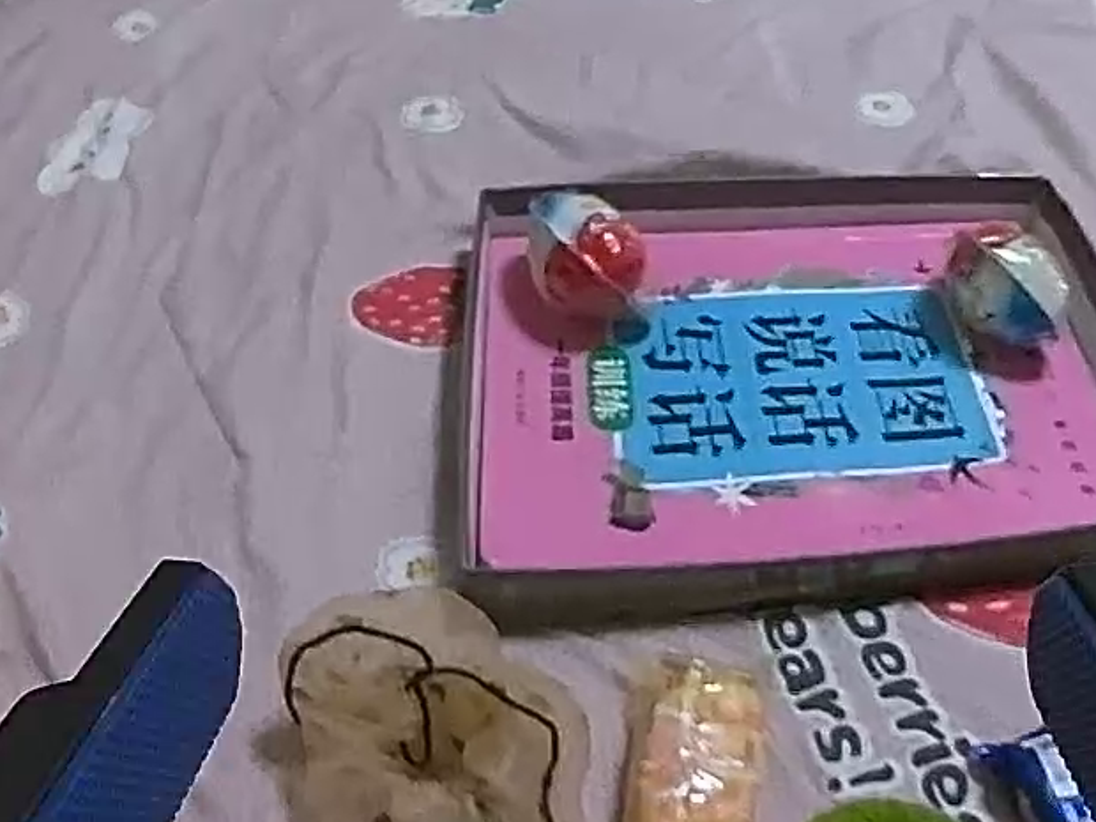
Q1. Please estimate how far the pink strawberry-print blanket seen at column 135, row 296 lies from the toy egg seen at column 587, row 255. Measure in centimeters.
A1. 23.6

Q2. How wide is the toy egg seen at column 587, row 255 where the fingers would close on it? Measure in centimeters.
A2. 5.5

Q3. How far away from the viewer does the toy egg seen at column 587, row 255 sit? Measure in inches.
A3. 19.2

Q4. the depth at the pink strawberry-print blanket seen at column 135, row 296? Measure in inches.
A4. 20.2

